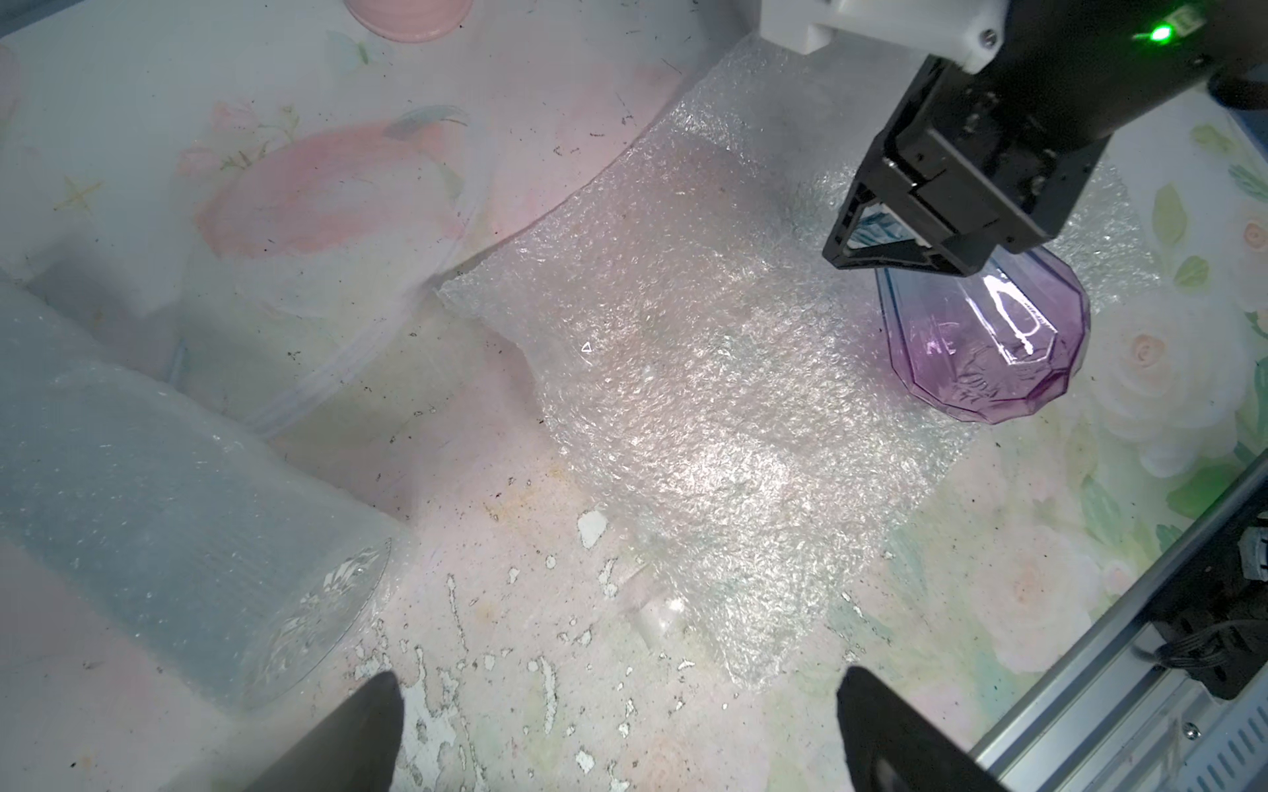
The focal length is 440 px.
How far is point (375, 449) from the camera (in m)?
0.268
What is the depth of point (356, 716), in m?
0.078
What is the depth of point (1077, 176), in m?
0.149
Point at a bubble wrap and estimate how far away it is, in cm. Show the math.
Position in the image: (741, 430)
Opposite edges: (640, 140), (928, 491)
Size in pixels = sqrt((928 - 640)^2 + (491 - 140)^2) = 454 px
True size: about 30.1 cm
Depth = focal length * true size / size in pixels = 440 * 30.1 / 454 = 29.2 cm
